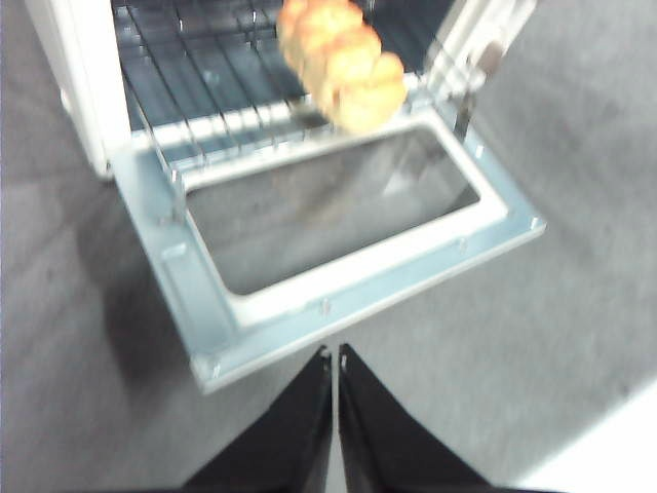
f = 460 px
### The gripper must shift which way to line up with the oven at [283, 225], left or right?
For the oven at [283, 225], it's left.

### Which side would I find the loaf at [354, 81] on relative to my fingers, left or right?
My answer: right.

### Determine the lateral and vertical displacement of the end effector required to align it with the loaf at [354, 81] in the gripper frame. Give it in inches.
Move the gripper 0.5 inches right and 2.6 inches up.

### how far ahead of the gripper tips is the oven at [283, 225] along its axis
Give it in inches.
That'd be 9.2 inches.

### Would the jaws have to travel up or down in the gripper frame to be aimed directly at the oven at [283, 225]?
The gripper should go down.

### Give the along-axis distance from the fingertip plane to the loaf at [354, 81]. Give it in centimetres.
20.1 centimetres forward.

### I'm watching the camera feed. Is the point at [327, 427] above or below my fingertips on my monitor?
In the camera image, the point at [327, 427] is below the fingertips.

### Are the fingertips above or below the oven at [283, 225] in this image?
In the image, the fingertips are below the oven at [283, 225].

